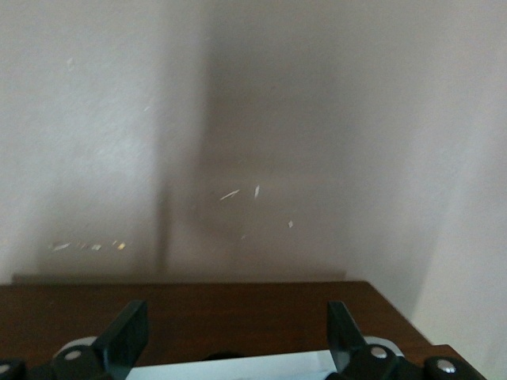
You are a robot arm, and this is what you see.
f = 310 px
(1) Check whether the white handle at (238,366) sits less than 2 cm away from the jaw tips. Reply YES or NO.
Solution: NO
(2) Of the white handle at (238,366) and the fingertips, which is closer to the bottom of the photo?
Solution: the white handle at (238,366)
